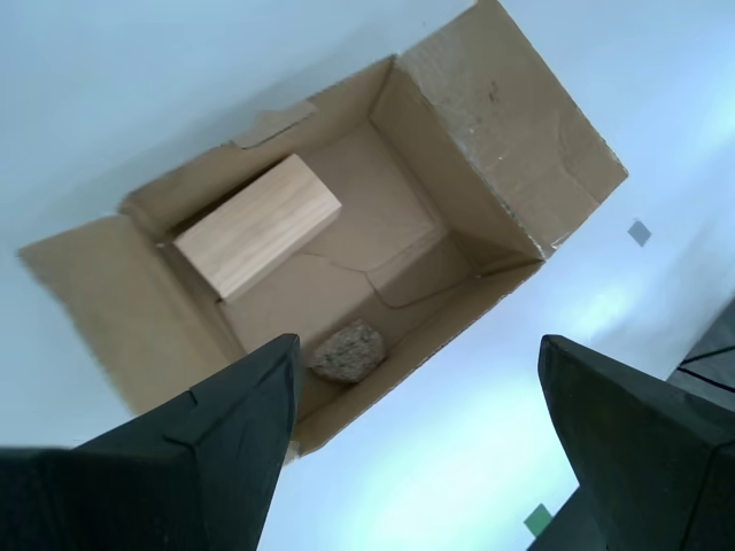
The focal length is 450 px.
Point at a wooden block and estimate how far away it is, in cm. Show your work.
Position in the image: (271, 218)
Opposite edges: (200, 273), (320, 180)
Size in pixels = sqrt((320 - 200)**2 + (273 - 180)**2) = 152 px
True size ~ 12.3 cm
Distance = focal length * true size / size in pixels = 450 * 12.3 / 152 = 36.4 cm
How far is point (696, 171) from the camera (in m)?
0.541
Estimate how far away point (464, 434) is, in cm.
42.6
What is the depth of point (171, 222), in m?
0.364
